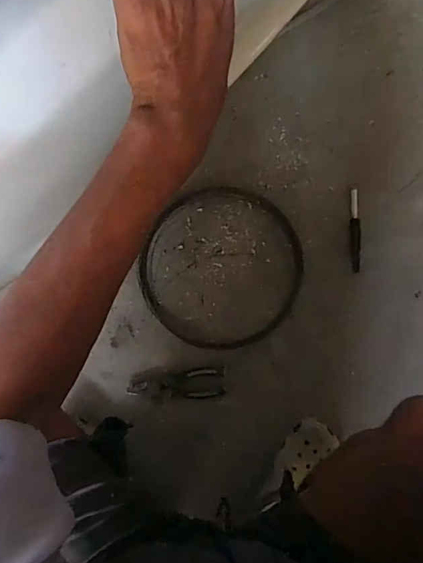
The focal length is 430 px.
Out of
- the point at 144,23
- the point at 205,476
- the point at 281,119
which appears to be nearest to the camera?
the point at 144,23

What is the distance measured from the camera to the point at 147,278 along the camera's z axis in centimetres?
77.7

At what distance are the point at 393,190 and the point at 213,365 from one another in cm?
46.2

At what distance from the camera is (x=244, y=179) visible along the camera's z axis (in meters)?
0.820

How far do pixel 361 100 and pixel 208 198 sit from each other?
13.58 inches

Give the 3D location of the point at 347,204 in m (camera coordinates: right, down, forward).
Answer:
(0.245, -0.137, 0.807)

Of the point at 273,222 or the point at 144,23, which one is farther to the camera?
the point at 273,222

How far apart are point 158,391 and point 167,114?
54.9 centimetres

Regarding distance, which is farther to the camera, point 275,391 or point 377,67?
point 377,67

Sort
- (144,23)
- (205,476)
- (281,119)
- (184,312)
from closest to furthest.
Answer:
(144,23), (205,476), (184,312), (281,119)

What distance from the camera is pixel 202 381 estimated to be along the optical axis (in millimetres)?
743

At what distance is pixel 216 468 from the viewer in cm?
68.9

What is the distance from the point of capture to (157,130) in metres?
0.282

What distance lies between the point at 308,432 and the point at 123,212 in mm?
563

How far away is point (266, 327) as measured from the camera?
0.770m

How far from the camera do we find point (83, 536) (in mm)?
399

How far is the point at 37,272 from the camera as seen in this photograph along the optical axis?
283 mm

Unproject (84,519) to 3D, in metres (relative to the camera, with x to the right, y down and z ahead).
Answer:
(-0.128, 0.241, 0.406)

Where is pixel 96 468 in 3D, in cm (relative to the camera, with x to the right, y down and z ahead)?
(-12.3, 20.0, 43.5)

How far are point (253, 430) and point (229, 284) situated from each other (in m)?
0.260

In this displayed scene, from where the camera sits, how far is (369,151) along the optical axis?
2.729 feet

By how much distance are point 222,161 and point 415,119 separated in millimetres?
365
